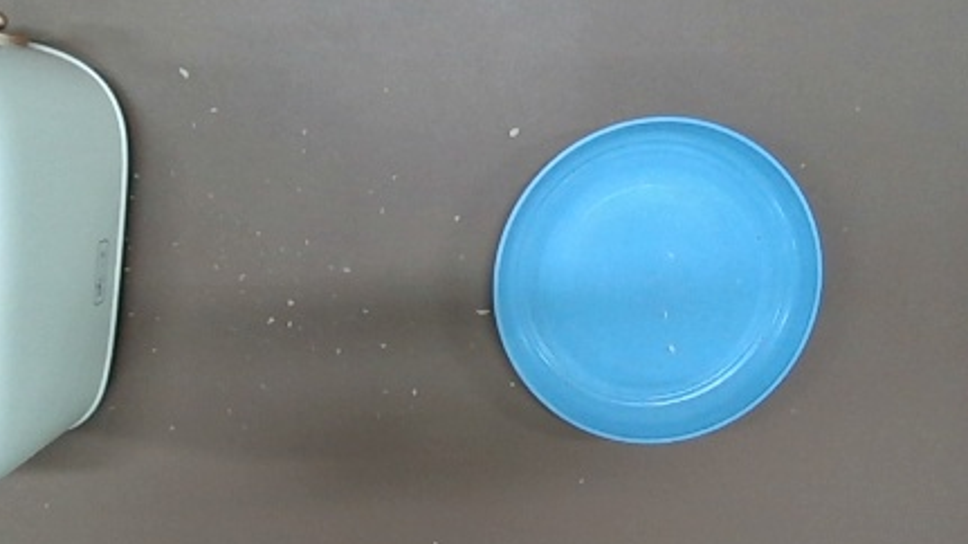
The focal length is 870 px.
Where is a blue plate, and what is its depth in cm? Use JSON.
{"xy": [659, 279], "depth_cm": 54.0}
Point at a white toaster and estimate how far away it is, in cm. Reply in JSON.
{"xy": [16, 252], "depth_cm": 39.3}
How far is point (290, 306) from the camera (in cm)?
54.5
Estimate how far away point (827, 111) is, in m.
0.522
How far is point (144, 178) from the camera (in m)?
0.523
